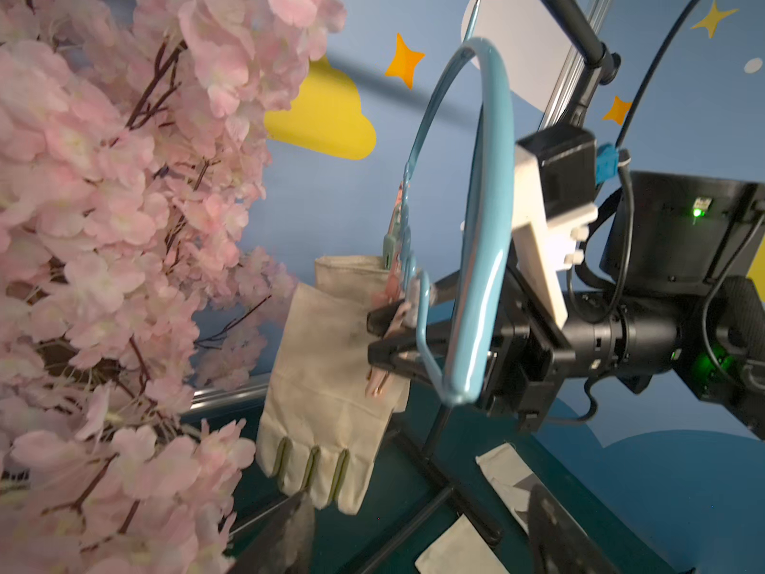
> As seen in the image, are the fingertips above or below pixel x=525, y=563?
above
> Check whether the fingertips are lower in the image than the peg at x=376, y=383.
yes
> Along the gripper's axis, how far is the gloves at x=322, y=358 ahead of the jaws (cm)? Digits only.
14.0
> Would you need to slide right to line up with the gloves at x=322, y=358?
no
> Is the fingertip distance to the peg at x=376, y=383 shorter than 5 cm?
no
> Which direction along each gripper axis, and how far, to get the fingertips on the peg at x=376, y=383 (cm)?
2.8 left, 4.3 down, 10.2 forward
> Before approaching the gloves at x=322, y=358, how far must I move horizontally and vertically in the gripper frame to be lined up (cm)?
7.5 left, 5.1 down
